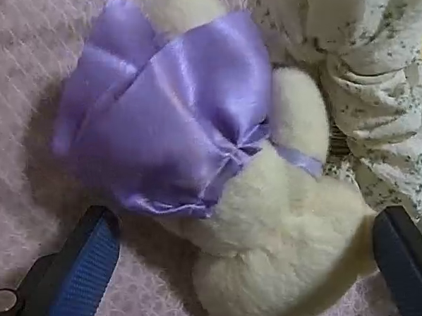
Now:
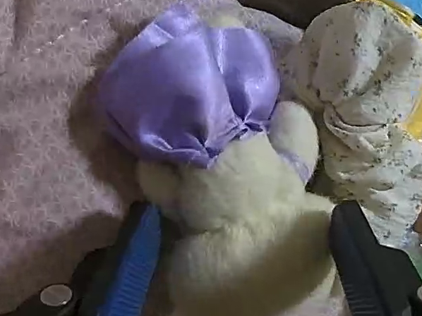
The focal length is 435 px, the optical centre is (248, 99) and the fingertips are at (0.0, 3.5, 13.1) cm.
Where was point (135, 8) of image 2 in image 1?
out of view
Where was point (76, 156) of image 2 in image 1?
[19, 108]
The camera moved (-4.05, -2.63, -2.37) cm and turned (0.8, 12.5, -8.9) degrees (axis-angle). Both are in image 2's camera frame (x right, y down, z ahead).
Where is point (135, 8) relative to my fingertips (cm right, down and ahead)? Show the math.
Match in image 1: out of view, so can't triangulate
Depth ≈ 15.1 cm
Right of the camera ≈ -4.1 cm
Down from the camera ≈ -3.3 cm
From the fingertips = (right, down, depth) - fingertips = (-4.1, -3.3, 15.1) - (0.0, 3.5, 13.1) = (-4.1, -6.8, 2.0) cm
Between the fingers? no
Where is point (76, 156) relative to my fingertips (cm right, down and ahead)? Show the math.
Match in image 1: (19, 108)
Lens distortion: significant, but it mostly cancels in the depth
Corrected for the turn = (19, 108) rotated by (-0.8, -12.5, 8.9) degrees = (-119, 67)
Parallax in x = -119 - 76 = -195 px
Pixels from centre = -119 - 248 = -367 px
Depth = (focal length × move right - pixels from centre × move ahead) / parallax = (435 × (-4.05) - (-367) × (-2.37)) / (-195) = (-1761.75 - 869.79) / (-195) = -2631.54 / (-195) = 13.5 cm
Right of the camera ≈ -5.7 cm
Down from the camera ≈ 1.9 cm
From the fingertips = (right, down, depth) - fingertips = (-5.7, 1.9, 13.5) - (0.0, 3.5, 13.1) = (-5.7, -1.6, 0.4) cm
Between the fingers? no
